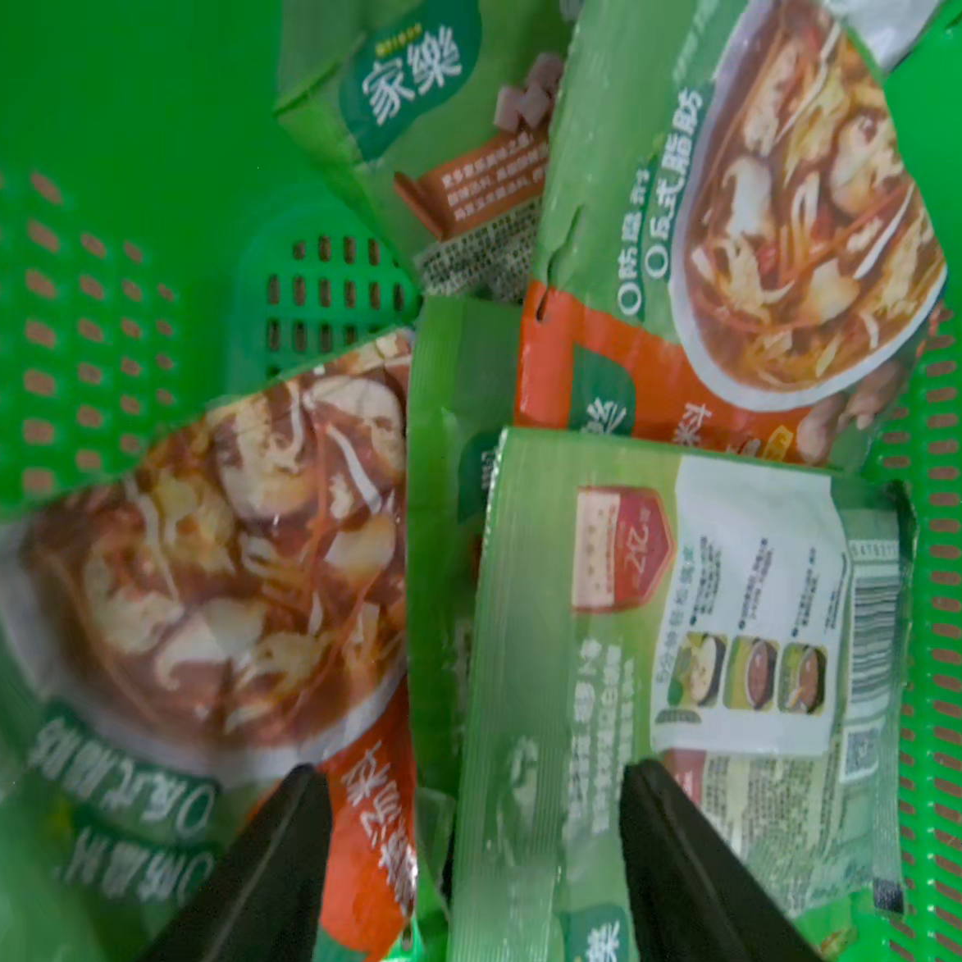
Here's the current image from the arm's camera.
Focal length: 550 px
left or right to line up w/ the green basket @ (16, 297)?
From the hand's current position, the green basket @ (16, 297) is to the left.
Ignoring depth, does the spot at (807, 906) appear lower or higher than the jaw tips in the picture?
The spot at (807, 906) is lower in the picture.
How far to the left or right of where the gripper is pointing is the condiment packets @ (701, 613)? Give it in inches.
For the fingers to line up with the condiment packets @ (701, 613), the hand should shift 1.9 in to the right.
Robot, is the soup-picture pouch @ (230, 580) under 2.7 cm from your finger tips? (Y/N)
N.
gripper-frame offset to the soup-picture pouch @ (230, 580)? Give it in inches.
Using the gripper's own axes, the move from the fingertips to the soup-picture pouch @ (230, 580) is 1.9 in to the left, 1.1 in up and 0.8 in forward.
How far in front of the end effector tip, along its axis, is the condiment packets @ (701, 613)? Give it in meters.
In the gripper's forward direction, the gap from the tips to the condiment packets @ (701, 613) measures 0.037 m.
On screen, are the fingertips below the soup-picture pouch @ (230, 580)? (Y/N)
Y.
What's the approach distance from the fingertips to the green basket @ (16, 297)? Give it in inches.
To be level with the green basket @ (16, 297), the gripper must still advance 0.9 in.
